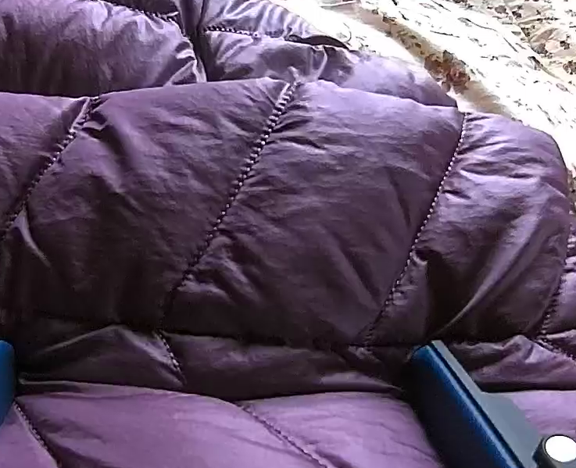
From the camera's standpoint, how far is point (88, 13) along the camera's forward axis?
5.37 inches

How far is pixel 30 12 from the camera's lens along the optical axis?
0.128 m

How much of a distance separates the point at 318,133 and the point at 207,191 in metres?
0.034

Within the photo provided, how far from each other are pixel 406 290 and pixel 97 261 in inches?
3.02

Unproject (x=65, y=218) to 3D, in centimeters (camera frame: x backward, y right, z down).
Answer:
(-10.4, -5.2, -0.3)

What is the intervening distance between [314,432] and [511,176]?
9.8cm

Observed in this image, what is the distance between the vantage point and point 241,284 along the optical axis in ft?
0.362

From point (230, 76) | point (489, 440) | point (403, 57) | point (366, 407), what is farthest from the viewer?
point (403, 57)

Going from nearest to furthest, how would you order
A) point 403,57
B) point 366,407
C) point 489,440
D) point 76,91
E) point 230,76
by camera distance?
point 489,440
point 366,407
point 76,91
point 230,76
point 403,57

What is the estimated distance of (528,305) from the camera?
4.82 inches

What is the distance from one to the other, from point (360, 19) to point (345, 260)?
0.631ft

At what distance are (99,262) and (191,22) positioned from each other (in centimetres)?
10.0

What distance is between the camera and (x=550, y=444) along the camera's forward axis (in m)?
0.073

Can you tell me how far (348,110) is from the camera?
0.434ft

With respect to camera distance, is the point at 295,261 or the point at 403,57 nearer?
the point at 295,261

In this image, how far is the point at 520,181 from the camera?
140mm

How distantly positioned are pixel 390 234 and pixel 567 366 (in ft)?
0.216

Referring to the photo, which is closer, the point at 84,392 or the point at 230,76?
the point at 84,392

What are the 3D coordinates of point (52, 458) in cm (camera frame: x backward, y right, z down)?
(-8.4, -4.7, 4.8)

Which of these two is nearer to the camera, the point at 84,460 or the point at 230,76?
the point at 84,460

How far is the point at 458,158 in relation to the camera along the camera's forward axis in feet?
0.457

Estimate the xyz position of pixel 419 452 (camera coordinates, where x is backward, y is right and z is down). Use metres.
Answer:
(-0.097, 0.031, 0.049)

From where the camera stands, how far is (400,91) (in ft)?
0.540
